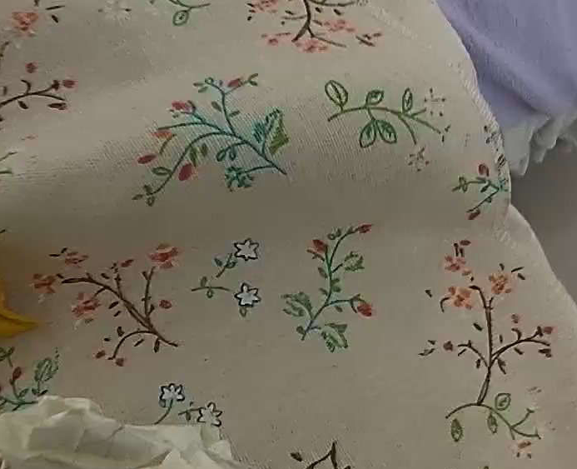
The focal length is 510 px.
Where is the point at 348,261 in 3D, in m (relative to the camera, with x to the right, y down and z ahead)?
(0.023, 0.010, 0.197)

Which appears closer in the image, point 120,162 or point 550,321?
point 120,162

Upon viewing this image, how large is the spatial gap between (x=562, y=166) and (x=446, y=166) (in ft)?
1.640

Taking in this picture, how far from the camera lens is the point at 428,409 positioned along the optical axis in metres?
0.162

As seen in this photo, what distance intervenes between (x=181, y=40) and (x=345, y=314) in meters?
0.113

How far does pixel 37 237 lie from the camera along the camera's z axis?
148mm

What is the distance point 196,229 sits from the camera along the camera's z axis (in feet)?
0.563

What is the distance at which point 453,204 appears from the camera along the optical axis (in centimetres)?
19.3

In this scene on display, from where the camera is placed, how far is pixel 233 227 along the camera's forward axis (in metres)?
0.176

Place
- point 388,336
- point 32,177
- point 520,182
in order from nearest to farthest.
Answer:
point 32,177 < point 388,336 < point 520,182

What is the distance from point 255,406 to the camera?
160mm

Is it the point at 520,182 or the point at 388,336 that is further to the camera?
the point at 520,182

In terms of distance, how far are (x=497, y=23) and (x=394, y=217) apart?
0.188 m

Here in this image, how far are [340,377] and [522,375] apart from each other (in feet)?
0.230

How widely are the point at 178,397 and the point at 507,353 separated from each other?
12.1cm

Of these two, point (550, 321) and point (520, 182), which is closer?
point (550, 321)

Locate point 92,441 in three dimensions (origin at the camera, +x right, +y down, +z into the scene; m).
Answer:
(-0.042, 0.045, 0.099)

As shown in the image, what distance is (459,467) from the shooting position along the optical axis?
0.493ft

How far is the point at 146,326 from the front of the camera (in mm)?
176

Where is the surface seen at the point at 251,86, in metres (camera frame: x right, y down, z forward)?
(-0.010, -0.047, 0.160)

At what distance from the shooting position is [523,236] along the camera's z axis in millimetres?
210

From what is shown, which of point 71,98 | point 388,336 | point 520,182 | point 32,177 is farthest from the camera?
point 520,182

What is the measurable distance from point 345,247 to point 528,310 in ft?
0.255
